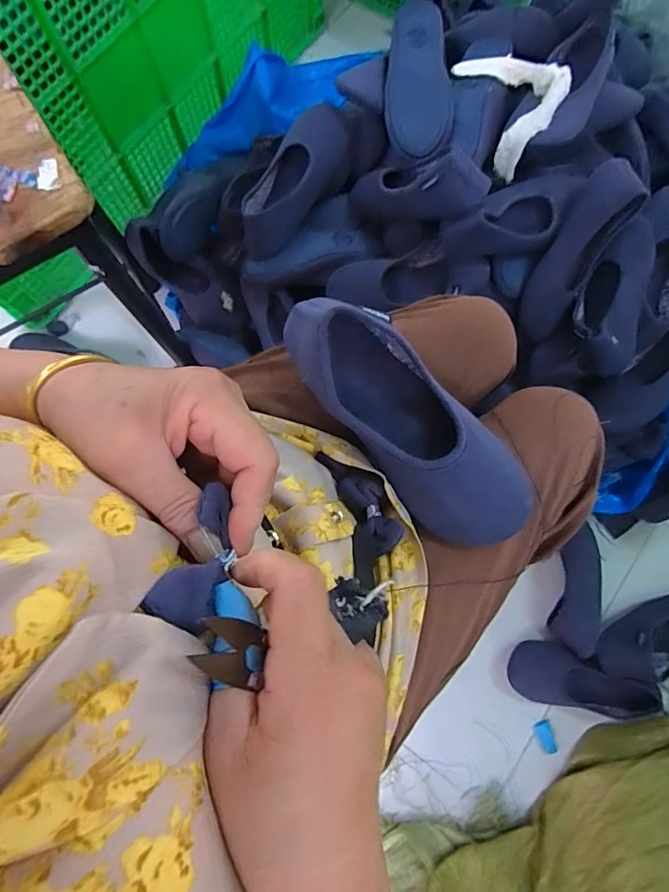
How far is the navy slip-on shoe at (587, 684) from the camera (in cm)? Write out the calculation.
Edge pixels: (507, 668), (660, 690)
Physical size parallel to the image plane ≈ 25.9 cm
Apparent size = √((660 - 507)² + (690 - 668)²) = 155 px
Focal length ≈ 450 px
Depth = focal length · physical size / apparent size = 450 · 25.9 / 155 = 75.2 cm
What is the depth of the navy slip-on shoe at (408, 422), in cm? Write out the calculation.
Edge pixels: (313, 298), (505, 540)
Physical size parallel to the image plane ≈ 24.5 cm
Apparent size = √((505 - 313)² + (540 - 298)²) = 309 px
Depth = focal length · physical size / apparent size = 450 · 24.5 / 309 = 35.7 cm
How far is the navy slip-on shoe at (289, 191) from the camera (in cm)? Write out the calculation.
Edge pixels: (344, 114), (248, 257)
Physical size parallel to the image plane ≈ 28.1 cm
Apparent size = √((344 - 248)² + (257 - 114)²) = 172 px
Depth = focal length · physical size / apparent size = 450 · 28.1 / 172 = 73.5 cm
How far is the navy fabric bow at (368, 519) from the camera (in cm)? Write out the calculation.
Edge pixels: (351, 473), (388, 553)
Physical size parallel to the image plane ≈ 7.4 cm
Apparent size = √((388 - 351)² + (553 - 473)²) = 88 px
Depth = focal length · physical size / apparent size = 450 · 7.4 / 88 = 37.8 cm
